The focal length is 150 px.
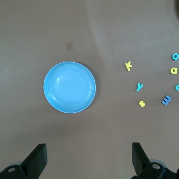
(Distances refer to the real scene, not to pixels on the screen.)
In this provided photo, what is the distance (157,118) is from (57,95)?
0.418 m

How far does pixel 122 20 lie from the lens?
0.537 meters

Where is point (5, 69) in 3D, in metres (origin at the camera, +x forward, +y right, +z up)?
(0.578, -0.324, 0.075)

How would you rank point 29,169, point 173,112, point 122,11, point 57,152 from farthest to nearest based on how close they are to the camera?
point 57,152 → point 173,112 → point 122,11 → point 29,169

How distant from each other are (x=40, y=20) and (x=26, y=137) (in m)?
0.467

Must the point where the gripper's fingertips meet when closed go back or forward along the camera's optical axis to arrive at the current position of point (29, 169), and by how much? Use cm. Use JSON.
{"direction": "back", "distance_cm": 4.6}

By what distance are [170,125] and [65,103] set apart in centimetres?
44.6

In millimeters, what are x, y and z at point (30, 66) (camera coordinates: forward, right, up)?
(573, -226, 88)

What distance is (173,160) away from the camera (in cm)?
60.3

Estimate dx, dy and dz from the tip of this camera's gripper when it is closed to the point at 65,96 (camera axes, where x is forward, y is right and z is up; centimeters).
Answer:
(41.4, -9.3, 3.7)

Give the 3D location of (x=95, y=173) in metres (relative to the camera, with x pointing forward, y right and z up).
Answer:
(0.624, 0.026, -0.369)

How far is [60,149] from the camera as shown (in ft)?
2.017

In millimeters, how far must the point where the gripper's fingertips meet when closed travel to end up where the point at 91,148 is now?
482

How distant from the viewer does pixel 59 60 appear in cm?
56.6

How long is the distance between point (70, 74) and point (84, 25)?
193 mm

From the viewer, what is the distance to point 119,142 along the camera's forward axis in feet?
1.973

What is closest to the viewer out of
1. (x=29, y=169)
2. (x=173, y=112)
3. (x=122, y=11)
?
(x=29, y=169)

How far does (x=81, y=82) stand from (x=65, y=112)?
133mm

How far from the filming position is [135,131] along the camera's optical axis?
59.2cm

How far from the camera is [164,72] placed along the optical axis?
55.6 cm

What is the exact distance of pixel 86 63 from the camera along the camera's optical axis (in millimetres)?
564

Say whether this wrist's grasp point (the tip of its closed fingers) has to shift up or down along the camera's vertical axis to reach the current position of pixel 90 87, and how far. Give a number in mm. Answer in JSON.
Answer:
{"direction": "up", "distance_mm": 71}

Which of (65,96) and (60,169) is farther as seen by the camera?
(60,169)

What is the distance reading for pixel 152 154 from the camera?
603 mm

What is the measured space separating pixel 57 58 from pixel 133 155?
0.493m

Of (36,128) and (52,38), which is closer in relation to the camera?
(52,38)

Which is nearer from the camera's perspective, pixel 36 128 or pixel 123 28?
pixel 123 28
